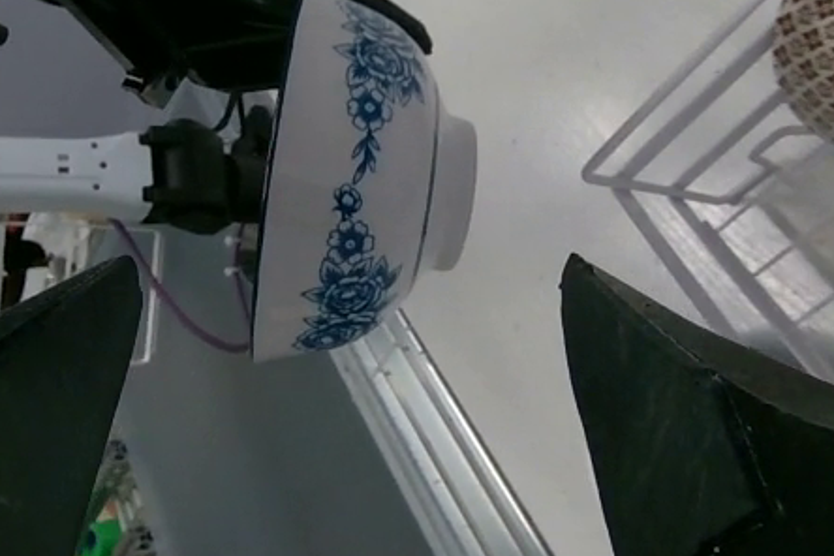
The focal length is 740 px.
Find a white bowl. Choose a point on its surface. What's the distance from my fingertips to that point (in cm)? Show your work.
Where the fingertips would meet: at (346, 274), depth ≈ 14.9 cm
White bowl: at (369, 200), depth ≈ 18.5 cm
Forward = object depth − fingertip depth = 18.5 − 14.9 = 3.6 cm
Right of the fingertips ≈ 0.4 cm
Down from the fingertips ≈ -1.4 cm
Straight-line distance = √(forward² + right² + down²) = √(3.6² + 0.4² + (-1.4)²) = 3.9 cm
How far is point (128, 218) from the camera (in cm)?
59.4
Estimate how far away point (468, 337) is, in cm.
52.6
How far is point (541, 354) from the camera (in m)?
0.478
